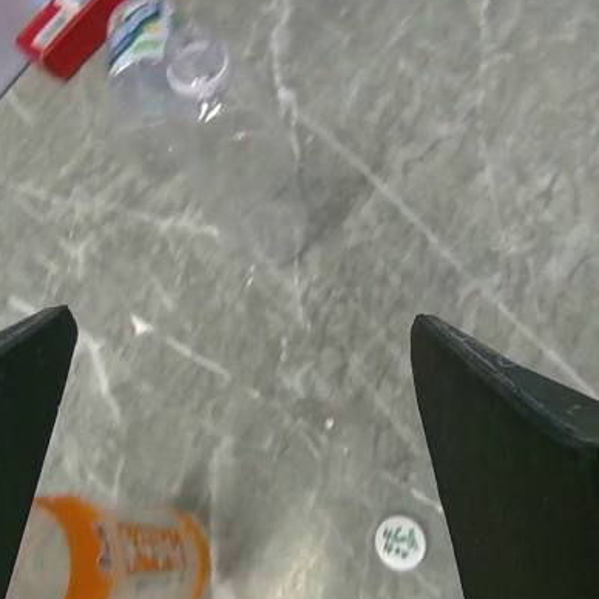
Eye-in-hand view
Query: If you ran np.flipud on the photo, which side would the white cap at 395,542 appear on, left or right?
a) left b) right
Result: b) right
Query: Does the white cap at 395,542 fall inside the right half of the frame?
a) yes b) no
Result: a) yes
